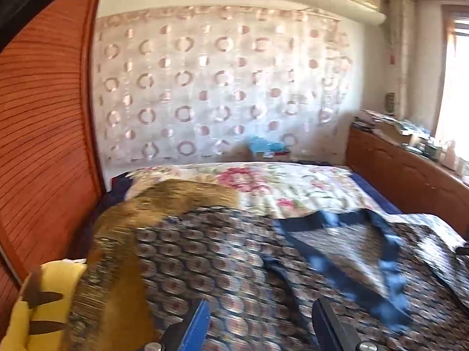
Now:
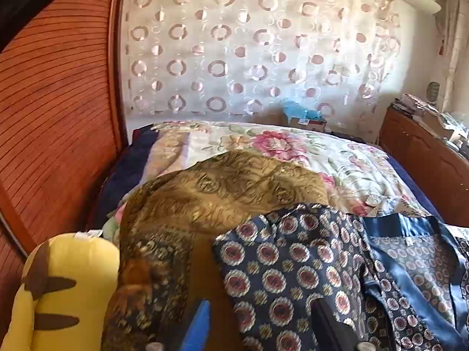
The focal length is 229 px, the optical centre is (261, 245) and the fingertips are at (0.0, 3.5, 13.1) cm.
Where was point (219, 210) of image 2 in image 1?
[149, 218]
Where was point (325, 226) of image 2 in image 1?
[224, 220]
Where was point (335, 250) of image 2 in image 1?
[234, 238]
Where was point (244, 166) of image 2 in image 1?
[171, 189]
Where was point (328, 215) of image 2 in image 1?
[228, 212]
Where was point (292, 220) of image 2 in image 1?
[191, 216]
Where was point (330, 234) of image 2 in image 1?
[228, 226]
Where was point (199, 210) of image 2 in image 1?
[136, 219]
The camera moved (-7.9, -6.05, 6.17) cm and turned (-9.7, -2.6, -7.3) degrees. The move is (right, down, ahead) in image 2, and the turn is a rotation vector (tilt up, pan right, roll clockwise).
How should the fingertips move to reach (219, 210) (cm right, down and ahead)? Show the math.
Same point in image 1: (149, 218)
Lens distortion: too large to triangulate
Depth ~ 17.5 cm
Right of the camera = (x - centre x) * depth / focal length = (219 - 261) * 17.5 / 229 = -3.2 cm
Down from the camera = (y - centre y) * depth / focal length = (210 - 245) * 17.5 / 229 = -2.7 cm
Offset = (right, down, depth) - fingertips = (-3.2, -2.7, 17.5) - (0.0, 3.5, 13.1) = (-3.2, -6.2, 4.4) cm
Between the fingers? no
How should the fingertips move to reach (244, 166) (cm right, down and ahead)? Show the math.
Same point in image 1: (171, 189)
Lens distortion: too large to triangulate
Depth ~ 21.1 cm
Right of the camera ~ -1.7 cm
Down from the camera ~ -7.6 cm
Offset = (right, down, depth) - fingertips = (-1.7, -7.6, 21.1) - (0.0, 3.5, 13.1) = (-1.7, -11.1, 8.0) cm
Between the fingers? no
